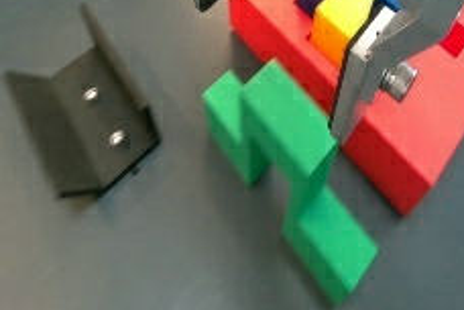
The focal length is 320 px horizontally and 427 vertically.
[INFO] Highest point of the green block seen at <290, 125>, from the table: 99 millimeters
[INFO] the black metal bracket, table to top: 49 millimeters
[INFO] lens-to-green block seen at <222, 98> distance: 268 millimeters
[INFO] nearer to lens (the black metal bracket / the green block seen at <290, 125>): the green block
